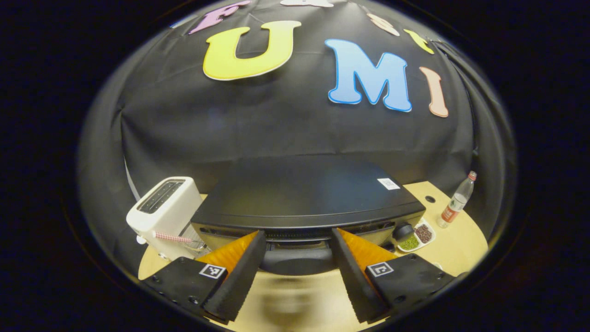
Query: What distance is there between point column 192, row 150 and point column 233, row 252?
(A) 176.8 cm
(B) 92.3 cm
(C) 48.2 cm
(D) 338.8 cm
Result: (C) 48.2 cm
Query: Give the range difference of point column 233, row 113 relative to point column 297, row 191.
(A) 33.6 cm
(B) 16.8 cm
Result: (B) 16.8 cm
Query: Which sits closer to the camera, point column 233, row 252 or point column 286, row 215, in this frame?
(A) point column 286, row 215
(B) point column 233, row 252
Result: (B) point column 233, row 252
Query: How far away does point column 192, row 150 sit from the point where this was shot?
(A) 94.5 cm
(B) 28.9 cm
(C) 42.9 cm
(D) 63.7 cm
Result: (C) 42.9 cm
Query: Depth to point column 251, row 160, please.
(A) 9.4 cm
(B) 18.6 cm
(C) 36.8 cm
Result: (C) 36.8 cm
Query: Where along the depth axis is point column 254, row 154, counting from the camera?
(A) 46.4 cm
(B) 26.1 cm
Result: (A) 46.4 cm
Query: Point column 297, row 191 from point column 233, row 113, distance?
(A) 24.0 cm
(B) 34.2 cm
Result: (B) 34.2 cm
